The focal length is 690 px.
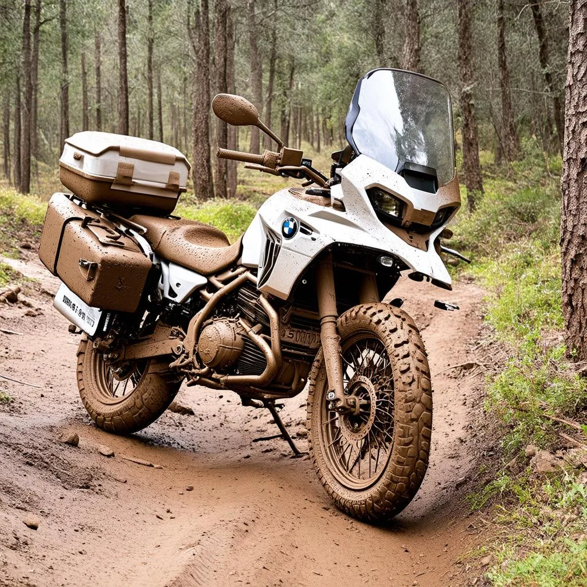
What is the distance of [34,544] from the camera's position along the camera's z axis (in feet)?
10.1

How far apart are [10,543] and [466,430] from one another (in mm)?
3391

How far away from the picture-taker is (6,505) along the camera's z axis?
3.43m

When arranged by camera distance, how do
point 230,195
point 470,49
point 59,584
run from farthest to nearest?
1. point 230,195
2. point 470,49
3. point 59,584

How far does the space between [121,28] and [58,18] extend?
8850 millimetres

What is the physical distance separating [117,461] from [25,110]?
2646 cm

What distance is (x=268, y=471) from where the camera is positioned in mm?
4832

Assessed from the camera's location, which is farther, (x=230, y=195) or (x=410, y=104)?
(x=230, y=195)

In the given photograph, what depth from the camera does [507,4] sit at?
24.1m

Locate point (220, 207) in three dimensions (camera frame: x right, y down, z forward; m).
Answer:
(-1.81, -2.14, 17.03)

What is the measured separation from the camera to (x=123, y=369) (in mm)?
5688

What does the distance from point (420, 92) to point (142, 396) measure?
3.05 meters

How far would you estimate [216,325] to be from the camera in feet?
15.4

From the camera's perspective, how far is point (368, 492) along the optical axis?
3.79m

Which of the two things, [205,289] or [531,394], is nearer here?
[531,394]

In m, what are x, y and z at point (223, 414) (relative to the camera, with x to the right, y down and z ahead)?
(-0.72, 1.24, 7.08)

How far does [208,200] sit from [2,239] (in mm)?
7909

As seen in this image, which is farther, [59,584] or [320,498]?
[320,498]

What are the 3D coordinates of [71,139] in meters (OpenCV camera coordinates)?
(-1.83, -1.27, 5.68)

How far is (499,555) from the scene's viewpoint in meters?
2.99

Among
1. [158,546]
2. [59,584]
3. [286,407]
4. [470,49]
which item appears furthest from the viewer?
[470,49]

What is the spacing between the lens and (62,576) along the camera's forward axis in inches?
114

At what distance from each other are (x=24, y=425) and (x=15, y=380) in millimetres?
1158
